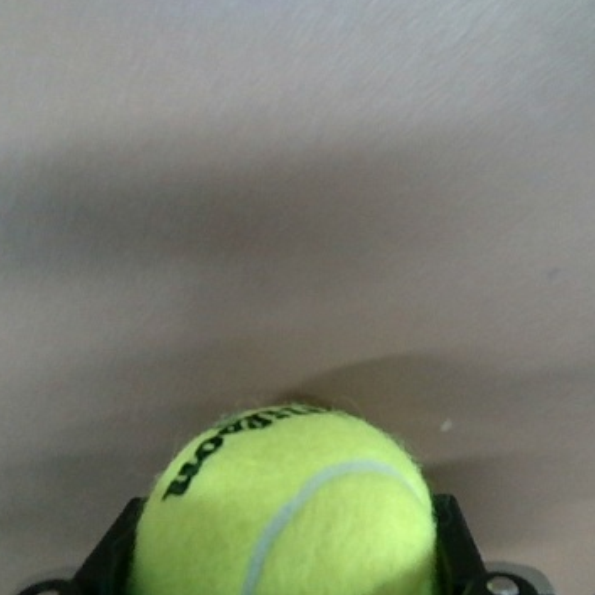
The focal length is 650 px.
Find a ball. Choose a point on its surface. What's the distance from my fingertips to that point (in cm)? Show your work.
Where the fingertips would meet: pixel (293, 526), depth: about 16.4 cm
Ball: pixel (285, 572), depth: about 11.9 cm
Forward = object depth - fingertip depth = 11.9 - 16.4 = -4.5 cm
Right of the fingertips: about 0.2 cm
Down from the fingertips: about -0.8 cm
Total distance = sqrt(forward^2 + right^2 + down^2) = sqrt((-4.5)^2 + 0.2^2 + (-0.8)^2) = 4.6 cm
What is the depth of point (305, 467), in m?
0.132
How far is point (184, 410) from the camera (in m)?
0.162
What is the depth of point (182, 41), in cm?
13.6
